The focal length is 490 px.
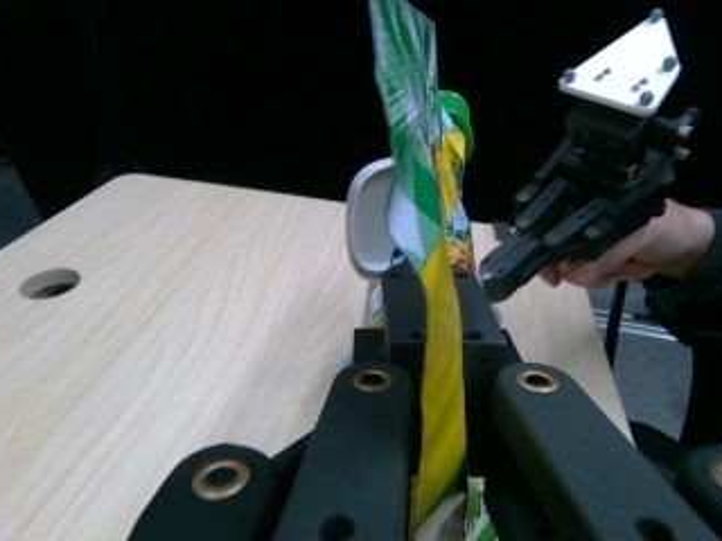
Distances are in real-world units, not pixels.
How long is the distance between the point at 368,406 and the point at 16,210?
2335 mm

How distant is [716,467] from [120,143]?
163.6cm

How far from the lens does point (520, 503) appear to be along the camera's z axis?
6.5cm

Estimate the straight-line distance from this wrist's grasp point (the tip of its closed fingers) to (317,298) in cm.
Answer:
36.2

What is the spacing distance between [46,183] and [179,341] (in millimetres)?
1356

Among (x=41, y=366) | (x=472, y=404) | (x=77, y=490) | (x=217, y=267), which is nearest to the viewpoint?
(x=472, y=404)

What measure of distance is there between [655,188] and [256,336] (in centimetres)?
31.6

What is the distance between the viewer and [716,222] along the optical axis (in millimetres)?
362

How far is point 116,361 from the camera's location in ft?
1.283

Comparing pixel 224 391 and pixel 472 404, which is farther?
pixel 224 391

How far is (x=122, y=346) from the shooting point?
1.335 feet

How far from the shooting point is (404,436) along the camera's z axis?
0.203ft

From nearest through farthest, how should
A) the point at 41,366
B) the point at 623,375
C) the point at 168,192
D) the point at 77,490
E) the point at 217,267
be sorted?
the point at 77,490, the point at 41,366, the point at 217,267, the point at 168,192, the point at 623,375

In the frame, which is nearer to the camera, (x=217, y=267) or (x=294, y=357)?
(x=294, y=357)

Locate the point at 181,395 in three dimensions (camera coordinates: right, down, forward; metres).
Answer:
(-0.132, 0.093, 0.367)

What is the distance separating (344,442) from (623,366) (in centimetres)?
146.5

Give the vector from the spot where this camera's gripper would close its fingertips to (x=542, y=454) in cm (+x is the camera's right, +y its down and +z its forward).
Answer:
(0.7, 1.4, -5.6)

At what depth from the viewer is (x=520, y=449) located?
63mm

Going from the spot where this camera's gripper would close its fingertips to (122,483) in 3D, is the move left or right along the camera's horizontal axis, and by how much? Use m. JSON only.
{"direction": "left", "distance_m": 0.162}

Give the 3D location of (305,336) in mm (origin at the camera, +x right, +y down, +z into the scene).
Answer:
(-47, 58, 426)

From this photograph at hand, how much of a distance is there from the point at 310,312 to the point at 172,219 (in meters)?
0.233

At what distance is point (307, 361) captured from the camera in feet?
1.321

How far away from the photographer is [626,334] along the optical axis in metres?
1.416

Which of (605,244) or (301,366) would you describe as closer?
(605,244)

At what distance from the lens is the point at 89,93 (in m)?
1.421

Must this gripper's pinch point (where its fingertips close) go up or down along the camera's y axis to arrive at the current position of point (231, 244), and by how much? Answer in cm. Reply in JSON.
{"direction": "up", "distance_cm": 3.6}

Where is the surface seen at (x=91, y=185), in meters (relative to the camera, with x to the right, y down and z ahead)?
(-0.847, -0.266, 1.571)
